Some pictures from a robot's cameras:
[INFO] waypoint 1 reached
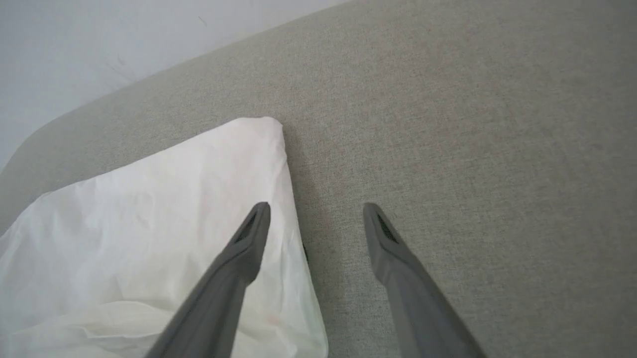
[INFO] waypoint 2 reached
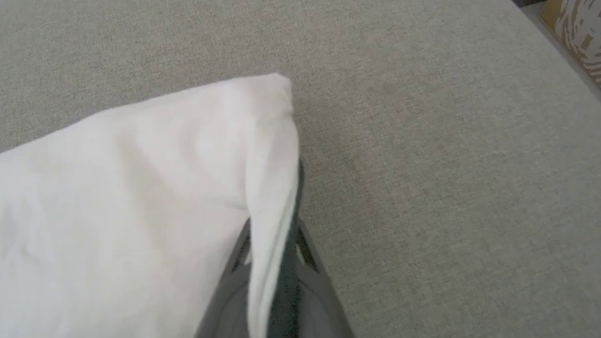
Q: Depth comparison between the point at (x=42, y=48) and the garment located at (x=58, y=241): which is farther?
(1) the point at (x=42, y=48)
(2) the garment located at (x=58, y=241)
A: (1)
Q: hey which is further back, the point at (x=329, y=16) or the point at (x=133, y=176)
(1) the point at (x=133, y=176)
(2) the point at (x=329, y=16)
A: (2)
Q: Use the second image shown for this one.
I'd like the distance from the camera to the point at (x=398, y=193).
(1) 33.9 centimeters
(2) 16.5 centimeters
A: (2)
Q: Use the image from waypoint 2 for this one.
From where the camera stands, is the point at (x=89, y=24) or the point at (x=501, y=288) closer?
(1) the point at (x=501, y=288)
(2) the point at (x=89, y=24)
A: (1)
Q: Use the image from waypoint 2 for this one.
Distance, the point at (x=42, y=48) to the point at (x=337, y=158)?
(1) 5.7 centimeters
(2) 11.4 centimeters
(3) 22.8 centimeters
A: (3)
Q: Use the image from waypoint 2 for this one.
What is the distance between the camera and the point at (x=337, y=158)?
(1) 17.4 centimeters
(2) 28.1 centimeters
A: (1)
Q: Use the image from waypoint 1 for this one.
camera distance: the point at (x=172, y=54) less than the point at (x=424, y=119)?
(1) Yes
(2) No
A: (2)
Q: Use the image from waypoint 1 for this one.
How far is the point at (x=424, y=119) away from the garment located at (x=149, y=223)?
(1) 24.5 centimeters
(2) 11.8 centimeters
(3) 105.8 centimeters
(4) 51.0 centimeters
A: (1)
